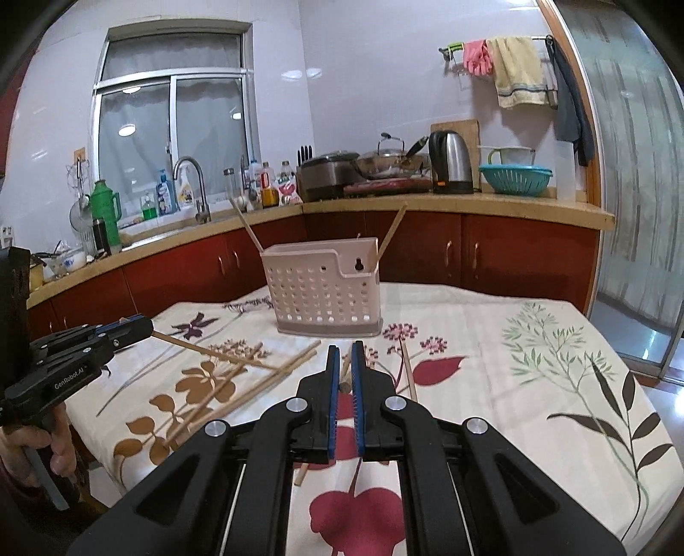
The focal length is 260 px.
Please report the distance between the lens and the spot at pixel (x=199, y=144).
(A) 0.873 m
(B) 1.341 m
B
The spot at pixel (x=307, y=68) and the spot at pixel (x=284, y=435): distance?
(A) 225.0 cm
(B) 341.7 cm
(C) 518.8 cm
A
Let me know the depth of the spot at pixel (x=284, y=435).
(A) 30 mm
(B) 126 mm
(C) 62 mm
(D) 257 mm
C
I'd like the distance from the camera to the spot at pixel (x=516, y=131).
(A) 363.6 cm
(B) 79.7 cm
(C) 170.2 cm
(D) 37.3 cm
B
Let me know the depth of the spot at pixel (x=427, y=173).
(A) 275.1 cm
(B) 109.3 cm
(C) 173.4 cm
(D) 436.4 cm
B
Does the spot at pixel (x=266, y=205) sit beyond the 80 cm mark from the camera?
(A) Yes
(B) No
A
